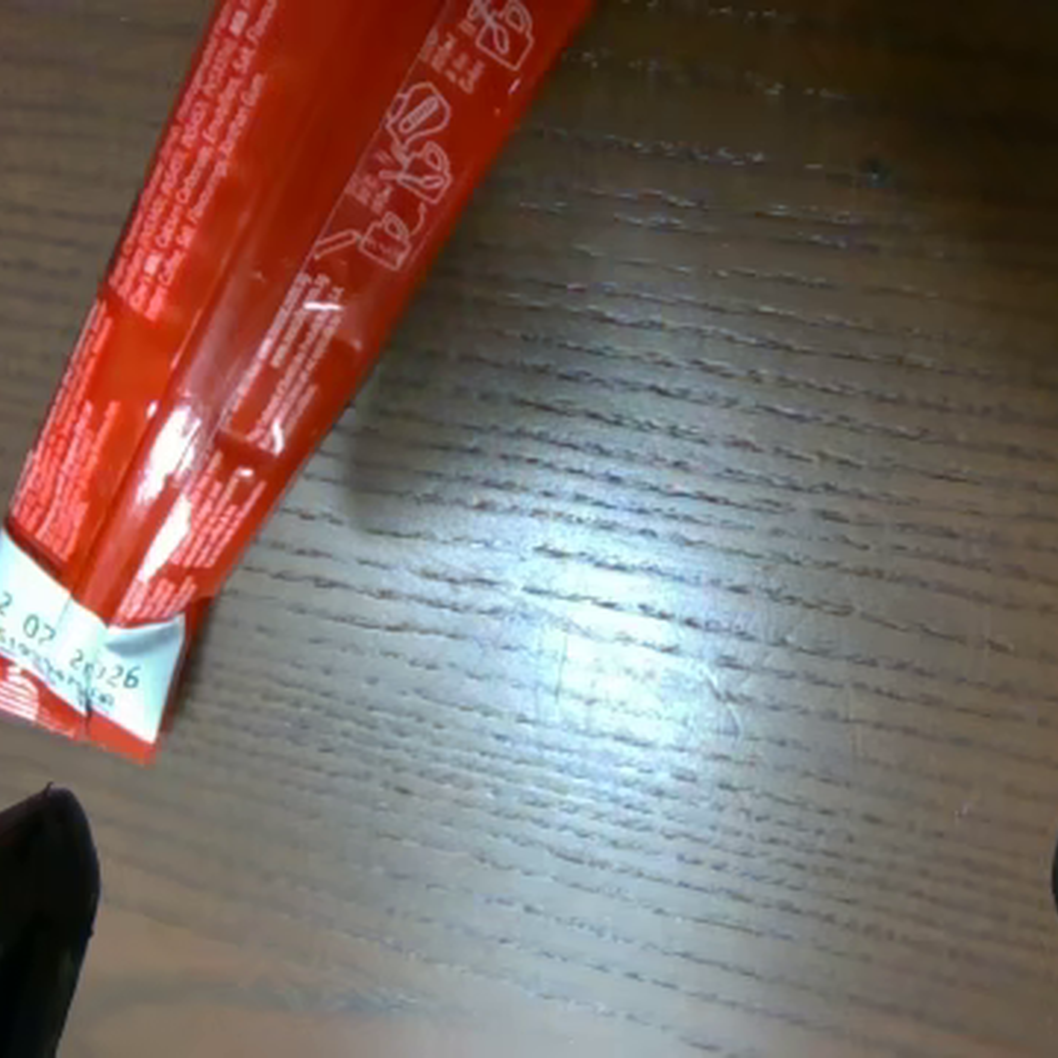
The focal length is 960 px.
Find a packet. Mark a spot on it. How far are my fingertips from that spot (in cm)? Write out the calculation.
Where the fingertips would meet: at (556, 875), depth ≈ 9.5 cm
Packet: at (354, 98), depth ≈ 9.1 cm
Forward = object depth - fingertip depth = 9.1 - 9.5 = -0.4 cm
Right of the fingertips ≈ -1.9 cm
Down from the fingertips ≈ -7.6 cm
Distance = sqrt(forward^2 + right^2 + down^2) = sqrt((-0.4)^2 + (-1.9)^2 + (-7.6)^2) = 7.8 cm
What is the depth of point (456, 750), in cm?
14.0
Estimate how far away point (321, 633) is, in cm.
13.5
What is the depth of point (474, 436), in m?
0.116
